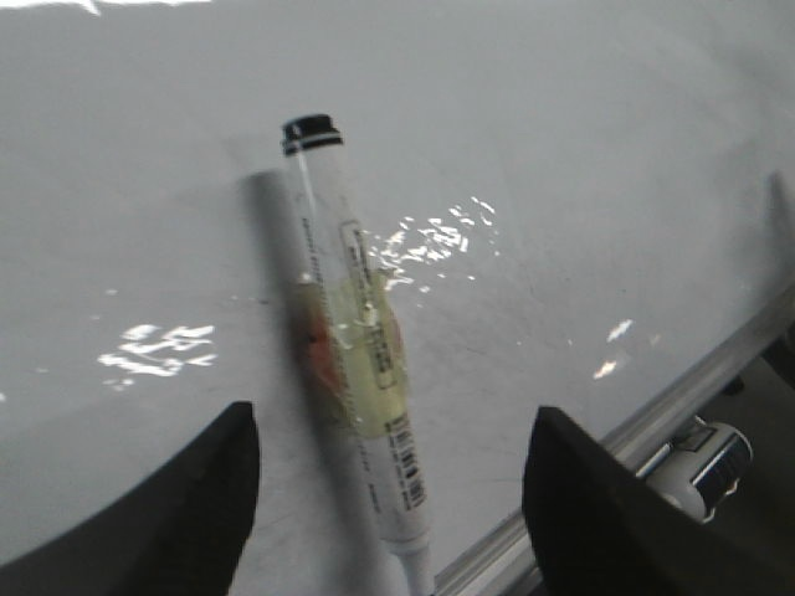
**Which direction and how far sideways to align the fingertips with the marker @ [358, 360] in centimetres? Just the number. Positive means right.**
-1

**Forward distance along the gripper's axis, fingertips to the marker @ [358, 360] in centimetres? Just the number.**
4

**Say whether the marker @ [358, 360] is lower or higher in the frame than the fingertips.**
higher

